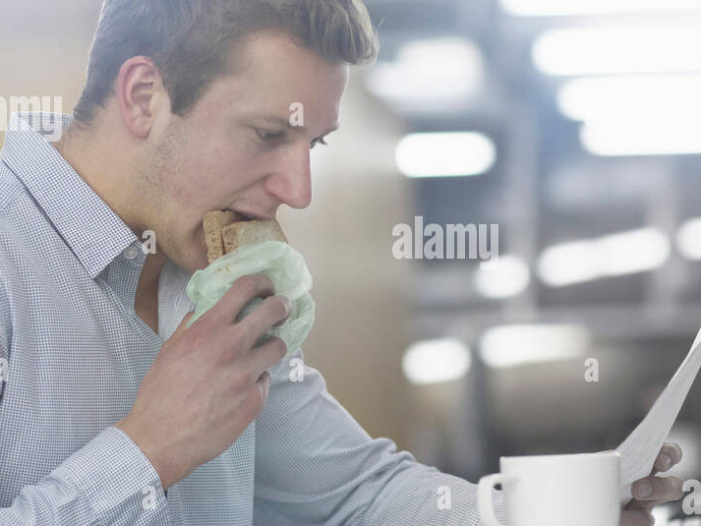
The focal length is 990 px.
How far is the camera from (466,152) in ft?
8.98

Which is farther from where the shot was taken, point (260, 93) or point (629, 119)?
point (629, 119)

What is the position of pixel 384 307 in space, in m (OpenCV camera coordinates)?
(0.10, 0.12, 2.77)

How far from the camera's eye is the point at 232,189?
1.02 meters

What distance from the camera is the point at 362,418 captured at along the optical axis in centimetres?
244

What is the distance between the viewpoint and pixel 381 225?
2744mm

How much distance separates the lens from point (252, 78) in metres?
1.02

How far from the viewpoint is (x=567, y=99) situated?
270 cm

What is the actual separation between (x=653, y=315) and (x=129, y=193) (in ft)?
6.18

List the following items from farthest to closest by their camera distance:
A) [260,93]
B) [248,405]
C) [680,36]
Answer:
[680,36] > [260,93] > [248,405]

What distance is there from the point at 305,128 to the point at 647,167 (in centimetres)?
196

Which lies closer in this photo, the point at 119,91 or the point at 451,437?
the point at 119,91

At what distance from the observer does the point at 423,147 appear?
2819 millimetres

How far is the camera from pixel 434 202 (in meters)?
2.82

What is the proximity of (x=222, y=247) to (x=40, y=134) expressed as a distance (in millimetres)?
231

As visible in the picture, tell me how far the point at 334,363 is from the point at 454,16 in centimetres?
101

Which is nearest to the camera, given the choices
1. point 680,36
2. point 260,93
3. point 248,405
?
point 248,405

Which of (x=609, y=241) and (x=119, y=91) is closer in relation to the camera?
(x=119, y=91)

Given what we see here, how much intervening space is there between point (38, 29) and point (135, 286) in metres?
1.46

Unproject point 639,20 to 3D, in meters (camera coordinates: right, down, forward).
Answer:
(0.77, -0.65, 2.60)

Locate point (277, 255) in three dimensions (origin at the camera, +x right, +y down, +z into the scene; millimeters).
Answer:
(-65, -7, 912)

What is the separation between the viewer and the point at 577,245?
2.70 meters

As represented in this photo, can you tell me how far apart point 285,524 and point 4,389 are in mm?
387
